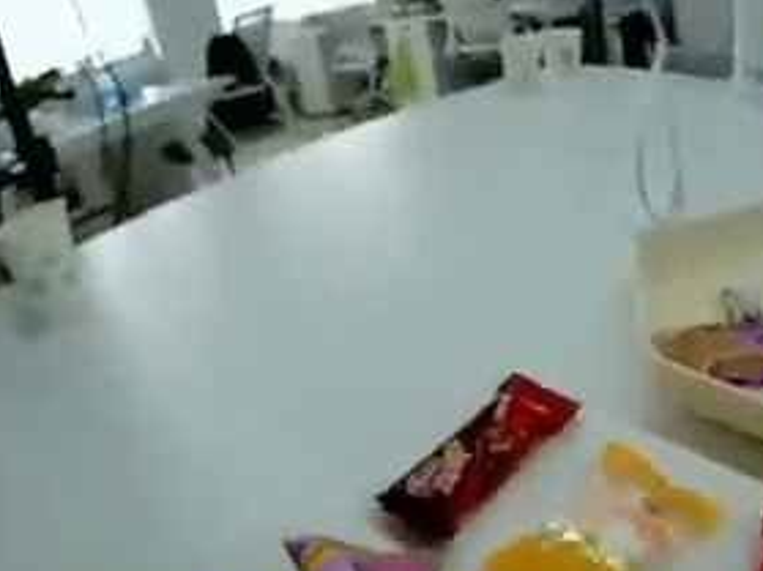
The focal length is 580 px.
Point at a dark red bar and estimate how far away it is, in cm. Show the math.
Location: (477, 452)
Edges: (455, 432), (505, 483)
Span in pixels = sqrt((505 - 455)**2 + (483 - 432)**2) = 71 px
Real span ~ 2.8 cm
Depth = focal length * real span / span in pixels = 580 * 2.8 / 71 = 22.9 cm
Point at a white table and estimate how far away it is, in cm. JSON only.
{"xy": [313, 329], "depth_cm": 33.8}
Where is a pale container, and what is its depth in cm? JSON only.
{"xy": [695, 252], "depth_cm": 30.0}
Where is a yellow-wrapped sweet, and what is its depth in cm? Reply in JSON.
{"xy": [600, 534], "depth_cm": 16.5}
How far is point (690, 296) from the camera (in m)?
0.280
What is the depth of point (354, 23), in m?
4.179
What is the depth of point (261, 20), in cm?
234.8
